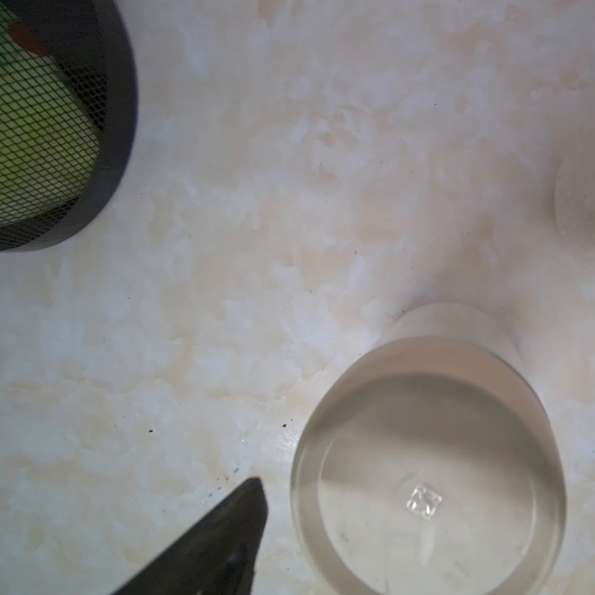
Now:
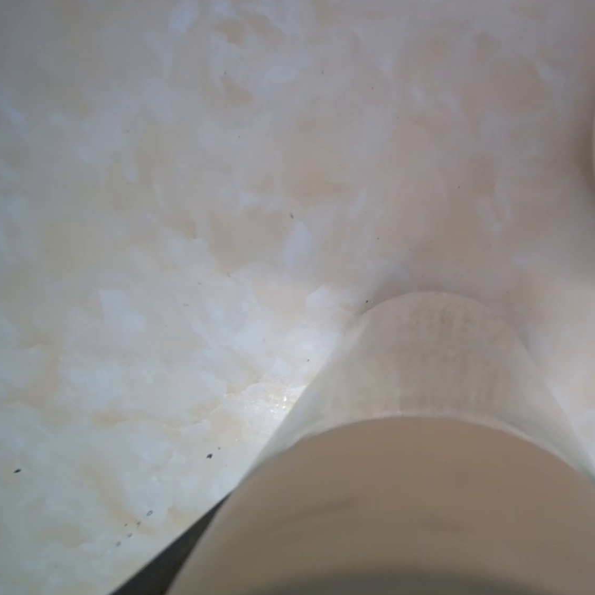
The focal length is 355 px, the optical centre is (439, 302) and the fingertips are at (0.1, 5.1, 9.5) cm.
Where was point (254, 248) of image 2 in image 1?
[329, 273]
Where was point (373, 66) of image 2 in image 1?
[413, 158]
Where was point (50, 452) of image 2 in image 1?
[175, 417]
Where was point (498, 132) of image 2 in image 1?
[494, 198]
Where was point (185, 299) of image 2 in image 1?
[280, 307]
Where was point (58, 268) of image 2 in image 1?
[202, 285]
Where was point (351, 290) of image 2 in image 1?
[392, 303]
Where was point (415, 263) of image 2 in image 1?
[437, 285]
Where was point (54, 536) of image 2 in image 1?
[167, 485]
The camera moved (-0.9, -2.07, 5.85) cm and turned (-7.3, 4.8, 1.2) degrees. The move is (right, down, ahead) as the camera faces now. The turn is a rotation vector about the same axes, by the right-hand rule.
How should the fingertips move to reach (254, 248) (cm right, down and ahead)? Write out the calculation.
Match in image 1: (329, 273)
Lens distortion: small
Without the rotation = (329, 273) rotated by (7.3, -4.8, -1.2) degrees = (292, 228)
Disparity in x = 292 - 254 = 38 px
Pixels from centre = 292 - 439 = -147 px
Depth = (focal length * move right - pixels from centre * move ahead) / disparity = (355 * (-0.9) - (-147) * 5.85) / 38 = (-319.5 - (-859.95)) / 38 = 540.45 / 38 = 14.2 cm
Right of the camera ≈ -7.4 cm
Down from the camera ≈ -2.0 cm
Offset = (right, down, depth) - fingertips = (-7.4, -2.0, 14.2) - (0.1, 5.1, 9.5) = (-7.5, -7.1, 4.7) cm
Between the fingers? no
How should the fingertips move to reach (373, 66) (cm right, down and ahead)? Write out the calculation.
Match in image 1: (413, 158)
Lens distortion: small
Without the rotation = (413, 158) rotated by (7.3, -4.8, -1.2) degrees = (376, 101)
Disparity in y = 101 - 66 = 35 px
Pixels from centre = 101 - 302 = -201 px
Depth = (focal length * move down - pixels from centre * move ahead) / disparity = (355 * (-2.07) - (-201) * 5.85) / 35 = (-734.85 - (-1175.85)) / 35 = 441 / 35 = 12.6 cm
Right of the camera ≈ -2.4 cm
Down from the camera ≈ -7.8 cm
Offset = (right, down, depth) - fingertips = (-2.4, -7.8, 12.6) - (0.1, 5.1, 9.5) = (-2.5, -12.9, 3.1) cm
Between the fingers? no
